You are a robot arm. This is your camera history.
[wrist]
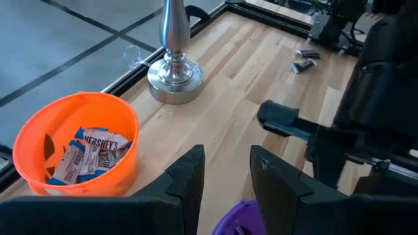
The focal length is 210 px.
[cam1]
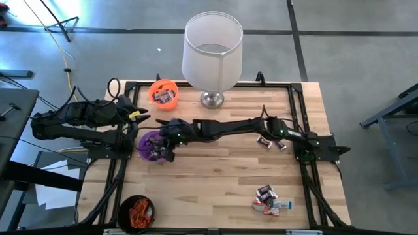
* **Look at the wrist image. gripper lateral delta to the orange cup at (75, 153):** Left: 0.22 metres.
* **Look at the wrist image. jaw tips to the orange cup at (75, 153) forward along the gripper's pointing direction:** 0.19 metres.
